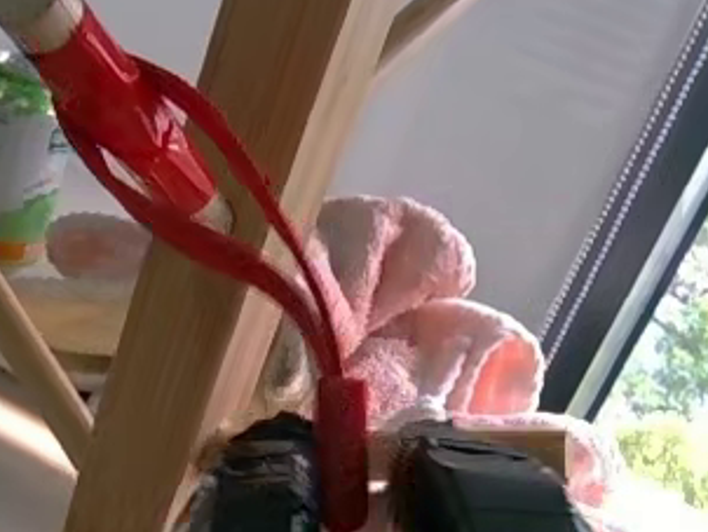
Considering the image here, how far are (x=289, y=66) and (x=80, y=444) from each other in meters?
0.083

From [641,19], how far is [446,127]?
0.155 metres

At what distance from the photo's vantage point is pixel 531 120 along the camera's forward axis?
2.403 ft

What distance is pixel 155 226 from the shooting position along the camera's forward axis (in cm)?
11.7

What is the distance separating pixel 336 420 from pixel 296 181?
0.061 meters

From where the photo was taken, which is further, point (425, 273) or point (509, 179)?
point (509, 179)

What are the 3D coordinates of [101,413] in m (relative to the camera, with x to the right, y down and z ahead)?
(-0.045, 0.026, 0.160)

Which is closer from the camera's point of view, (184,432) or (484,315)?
(184,432)

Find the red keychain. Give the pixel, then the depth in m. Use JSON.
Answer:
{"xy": [195, 195], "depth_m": 0.127}

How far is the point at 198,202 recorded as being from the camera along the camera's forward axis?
0.128 meters

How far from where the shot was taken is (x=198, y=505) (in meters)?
0.077

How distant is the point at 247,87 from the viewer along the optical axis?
0.469 feet

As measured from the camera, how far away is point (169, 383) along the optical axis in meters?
0.153

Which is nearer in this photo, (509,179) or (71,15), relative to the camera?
(71,15)

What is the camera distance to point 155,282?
0.152m

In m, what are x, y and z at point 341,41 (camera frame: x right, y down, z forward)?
(-0.002, -0.033, 0.142)

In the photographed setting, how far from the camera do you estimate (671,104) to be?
27.66 inches
